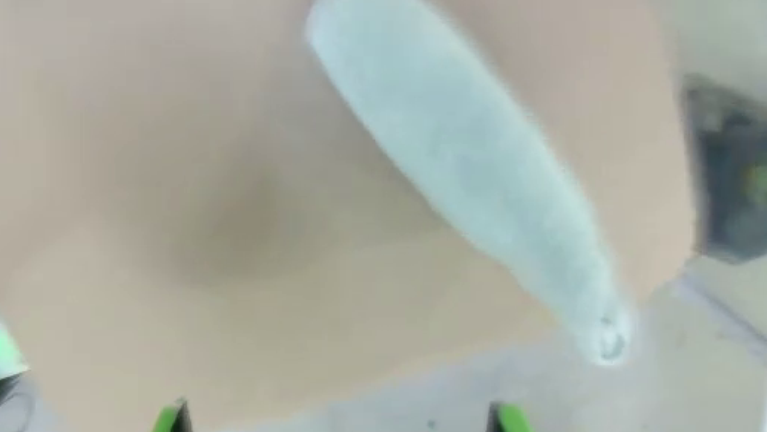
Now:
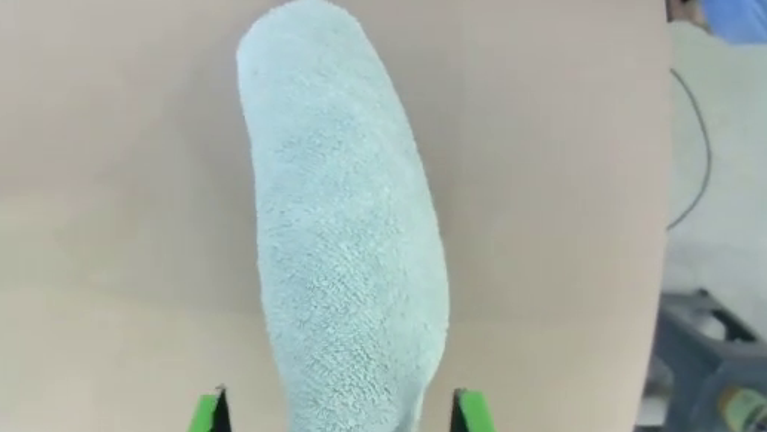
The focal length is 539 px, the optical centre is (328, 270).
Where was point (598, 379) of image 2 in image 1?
[652, 196]
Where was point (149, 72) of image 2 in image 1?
[218, 79]
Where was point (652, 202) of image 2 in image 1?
[649, 50]
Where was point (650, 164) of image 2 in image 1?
[638, 20]
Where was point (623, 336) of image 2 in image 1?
[660, 157]
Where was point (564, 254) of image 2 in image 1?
[598, 110]
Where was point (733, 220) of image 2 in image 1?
[694, 17]
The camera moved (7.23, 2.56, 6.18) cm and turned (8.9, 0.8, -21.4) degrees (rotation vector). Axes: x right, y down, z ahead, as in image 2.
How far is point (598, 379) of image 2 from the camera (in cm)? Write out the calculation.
In image 1: (652, 196)
Lens distortion: too large to triangulate
Depth by eye ≈ 30.6 cm
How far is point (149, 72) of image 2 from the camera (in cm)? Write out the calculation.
In image 1: (218, 79)
Lens distortion: too large to triangulate
Depth by eye ≈ 30.1 cm
